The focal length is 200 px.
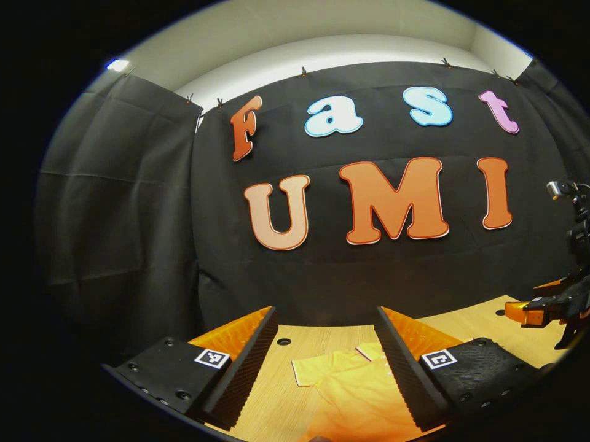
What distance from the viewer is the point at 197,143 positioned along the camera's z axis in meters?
1.039

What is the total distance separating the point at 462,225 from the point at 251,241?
2.847ft

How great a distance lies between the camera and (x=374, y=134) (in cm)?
70.8

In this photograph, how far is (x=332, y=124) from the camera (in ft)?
2.626

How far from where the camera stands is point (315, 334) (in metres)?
0.682

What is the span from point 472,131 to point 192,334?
5.274 feet

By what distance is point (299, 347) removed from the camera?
0.590 meters

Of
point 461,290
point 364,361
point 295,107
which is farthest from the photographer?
point 295,107

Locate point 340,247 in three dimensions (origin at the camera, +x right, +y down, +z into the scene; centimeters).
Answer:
(17.4, 11.4, 73.0)

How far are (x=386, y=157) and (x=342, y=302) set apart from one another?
0.688m

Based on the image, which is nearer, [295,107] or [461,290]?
[461,290]

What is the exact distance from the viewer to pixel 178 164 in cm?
91.6

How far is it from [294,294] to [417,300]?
51.4 centimetres

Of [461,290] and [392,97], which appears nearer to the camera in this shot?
[461,290]

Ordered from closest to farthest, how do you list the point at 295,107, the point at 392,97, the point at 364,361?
the point at 364,361, the point at 392,97, the point at 295,107

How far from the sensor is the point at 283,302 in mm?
791

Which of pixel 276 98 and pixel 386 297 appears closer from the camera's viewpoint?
pixel 386 297

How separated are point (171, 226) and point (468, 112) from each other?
1.502 meters

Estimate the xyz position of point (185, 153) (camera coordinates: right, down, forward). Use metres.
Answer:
(-0.663, -0.448, 0.974)

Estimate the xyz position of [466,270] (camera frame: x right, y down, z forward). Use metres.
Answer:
(0.635, 0.216, 0.509)

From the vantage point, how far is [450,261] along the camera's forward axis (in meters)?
0.539

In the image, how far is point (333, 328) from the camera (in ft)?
2.338

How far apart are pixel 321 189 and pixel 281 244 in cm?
30.2
